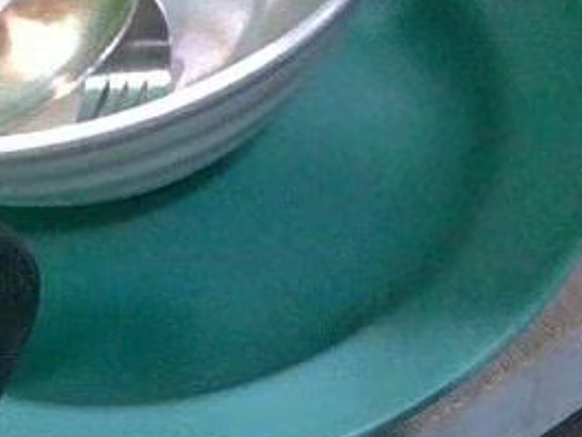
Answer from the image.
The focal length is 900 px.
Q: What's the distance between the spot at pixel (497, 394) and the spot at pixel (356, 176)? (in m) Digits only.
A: 0.065
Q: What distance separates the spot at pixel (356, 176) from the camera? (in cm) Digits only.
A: 22.0
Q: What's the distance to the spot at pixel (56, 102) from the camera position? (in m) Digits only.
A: 0.227
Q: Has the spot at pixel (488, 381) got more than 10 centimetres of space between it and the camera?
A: yes
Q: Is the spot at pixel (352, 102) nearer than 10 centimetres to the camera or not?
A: no
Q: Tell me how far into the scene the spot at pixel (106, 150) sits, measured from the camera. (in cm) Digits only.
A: 16.3
